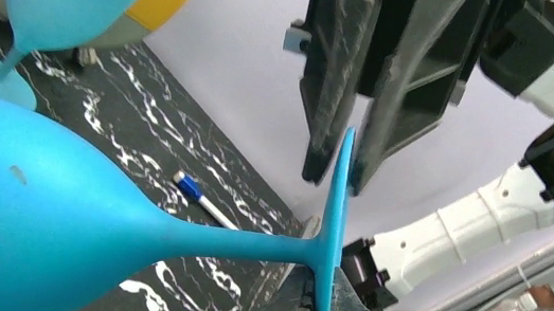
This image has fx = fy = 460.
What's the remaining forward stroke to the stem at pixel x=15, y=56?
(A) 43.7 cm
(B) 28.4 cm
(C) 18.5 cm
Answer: (B) 28.4 cm
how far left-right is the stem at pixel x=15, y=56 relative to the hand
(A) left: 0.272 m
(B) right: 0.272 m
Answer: (A) left: 0.272 m
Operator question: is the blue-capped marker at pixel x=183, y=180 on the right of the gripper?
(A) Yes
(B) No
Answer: (B) No
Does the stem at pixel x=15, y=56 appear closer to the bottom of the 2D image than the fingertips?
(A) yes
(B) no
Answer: (B) no
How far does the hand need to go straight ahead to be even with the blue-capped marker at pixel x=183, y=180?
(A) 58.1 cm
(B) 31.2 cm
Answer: (B) 31.2 cm
